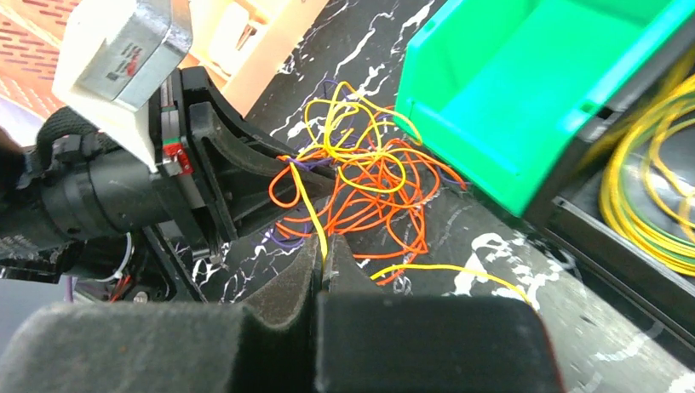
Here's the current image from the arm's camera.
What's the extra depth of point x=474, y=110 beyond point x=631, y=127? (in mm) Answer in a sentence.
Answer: Along the optical axis, point x=474, y=110 lies beyond point x=631, y=127 by 83 millimeters.
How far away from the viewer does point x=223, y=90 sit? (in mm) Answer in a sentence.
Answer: The range from the camera to point x=223, y=90 is 384 millimeters.
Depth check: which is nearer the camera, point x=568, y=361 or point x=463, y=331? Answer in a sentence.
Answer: Comparing point x=568, y=361 with point x=463, y=331, the nearer to the camera is point x=463, y=331.
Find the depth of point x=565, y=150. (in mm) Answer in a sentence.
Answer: From the viewpoint of this photo, point x=565, y=150 is 193 millimeters away.
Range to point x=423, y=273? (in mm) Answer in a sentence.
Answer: Point x=423, y=273 appears at a camera distance of 275 millimeters.
